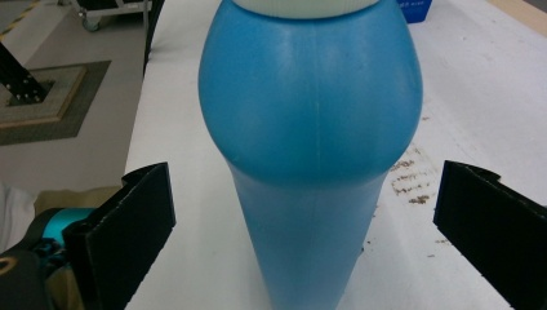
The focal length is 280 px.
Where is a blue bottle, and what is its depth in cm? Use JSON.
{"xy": [310, 82], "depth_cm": 4.8}
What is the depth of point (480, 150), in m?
0.243
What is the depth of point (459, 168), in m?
0.085
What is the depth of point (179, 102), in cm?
30.9
